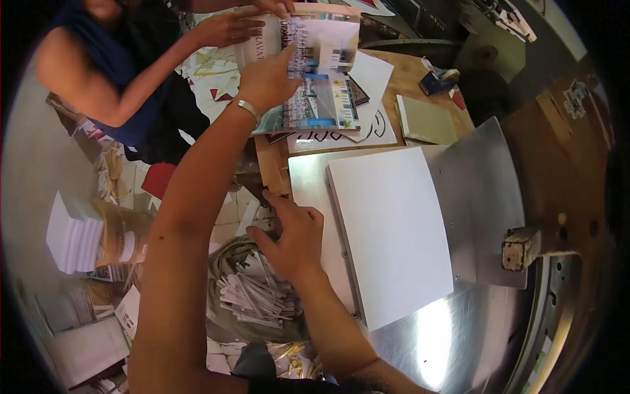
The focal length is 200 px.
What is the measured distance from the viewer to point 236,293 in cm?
66.1

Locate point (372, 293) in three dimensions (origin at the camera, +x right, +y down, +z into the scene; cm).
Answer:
(10.6, 16.3, 30.6)

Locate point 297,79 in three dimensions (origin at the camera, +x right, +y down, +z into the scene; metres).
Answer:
(-0.023, -0.226, 0.344)

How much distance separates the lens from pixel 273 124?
44.2cm

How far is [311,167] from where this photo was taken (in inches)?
15.56

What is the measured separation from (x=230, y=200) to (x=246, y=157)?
68.8 cm

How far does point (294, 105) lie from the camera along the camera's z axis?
0.455 meters

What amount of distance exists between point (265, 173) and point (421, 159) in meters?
0.348

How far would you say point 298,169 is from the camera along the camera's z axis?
39.0 cm

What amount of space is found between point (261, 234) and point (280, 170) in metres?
0.204

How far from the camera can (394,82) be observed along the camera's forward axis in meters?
0.512

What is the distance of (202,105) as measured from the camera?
1.237 metres

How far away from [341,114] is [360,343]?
48.2cm

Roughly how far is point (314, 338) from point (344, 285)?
0.440 ft

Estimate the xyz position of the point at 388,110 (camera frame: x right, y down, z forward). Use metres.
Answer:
(0.218, -0.240, 0.496)

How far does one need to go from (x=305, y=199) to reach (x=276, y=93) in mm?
200

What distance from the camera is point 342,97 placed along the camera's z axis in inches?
18.50

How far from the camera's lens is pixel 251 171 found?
1.642 ft
